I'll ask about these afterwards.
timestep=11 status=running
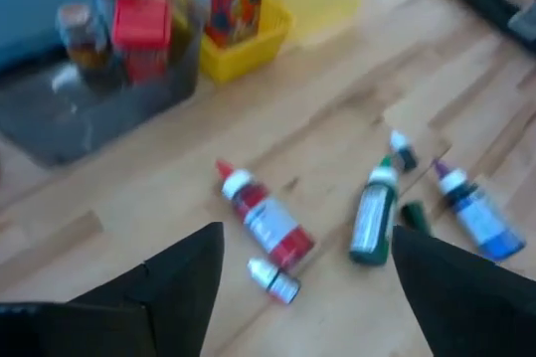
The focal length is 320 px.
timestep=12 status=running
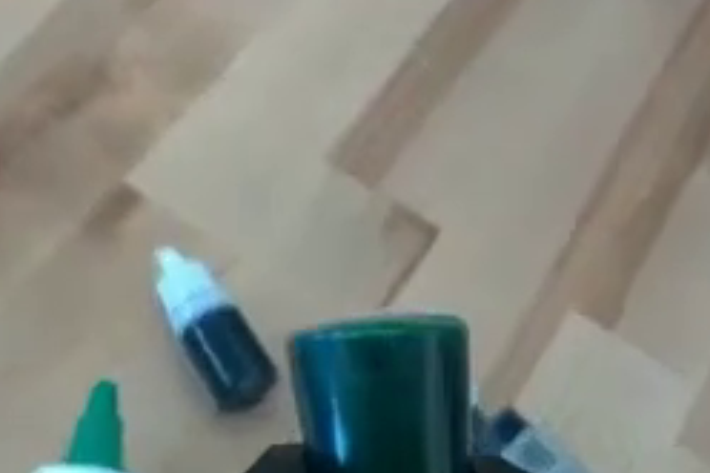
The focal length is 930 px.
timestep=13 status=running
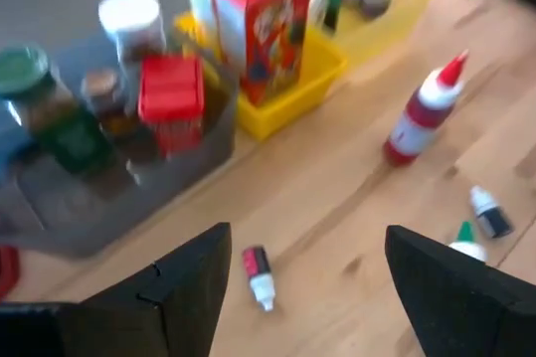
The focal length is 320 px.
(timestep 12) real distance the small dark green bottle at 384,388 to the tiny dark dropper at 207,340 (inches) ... 6
